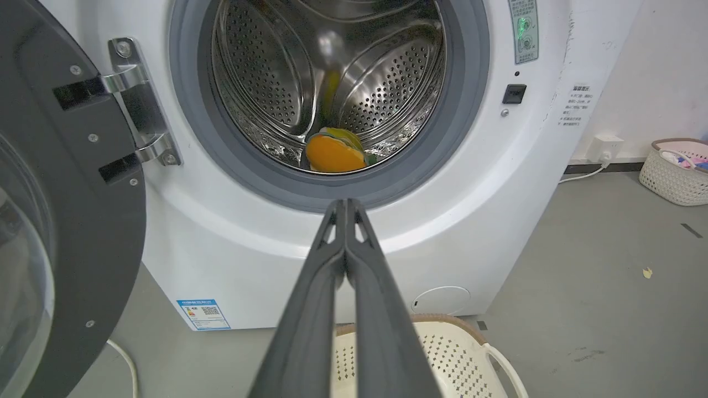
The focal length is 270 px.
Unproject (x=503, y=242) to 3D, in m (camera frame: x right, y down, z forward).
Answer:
(0.244, 0.080, 0.428)

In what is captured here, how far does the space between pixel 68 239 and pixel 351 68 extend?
583mm

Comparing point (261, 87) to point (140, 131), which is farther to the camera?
point (261, 87)

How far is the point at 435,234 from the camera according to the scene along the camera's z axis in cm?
40.7

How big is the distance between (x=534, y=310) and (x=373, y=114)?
0.598 metres

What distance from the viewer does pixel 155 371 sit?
50.7 centimetres

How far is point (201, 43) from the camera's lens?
265 mm

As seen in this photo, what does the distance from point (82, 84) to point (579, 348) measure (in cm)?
87.6

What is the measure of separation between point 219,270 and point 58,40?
33.6 centimetres

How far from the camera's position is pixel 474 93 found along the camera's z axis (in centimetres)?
30.1

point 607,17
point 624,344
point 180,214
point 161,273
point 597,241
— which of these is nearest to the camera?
point 607,17

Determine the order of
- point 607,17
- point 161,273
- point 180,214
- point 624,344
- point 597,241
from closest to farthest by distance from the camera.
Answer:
point 607,17, point 180,214, point 161,273, point 624,344, point 597,241

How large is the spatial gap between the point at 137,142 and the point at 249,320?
38.6 centimetres

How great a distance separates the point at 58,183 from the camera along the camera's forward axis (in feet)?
0.727

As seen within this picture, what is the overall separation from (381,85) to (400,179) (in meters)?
0.377

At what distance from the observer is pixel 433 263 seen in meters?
0.449

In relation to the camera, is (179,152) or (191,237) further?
(191,237)

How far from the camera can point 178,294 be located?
461 millimetres

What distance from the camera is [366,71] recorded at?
0.642 m

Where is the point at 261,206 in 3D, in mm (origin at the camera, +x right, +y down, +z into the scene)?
(-126, 20, 385)

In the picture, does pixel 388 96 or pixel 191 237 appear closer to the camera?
pixel 191 237

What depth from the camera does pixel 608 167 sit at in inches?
40.44

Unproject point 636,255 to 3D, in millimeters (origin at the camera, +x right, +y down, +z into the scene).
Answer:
(802, 176, 718)
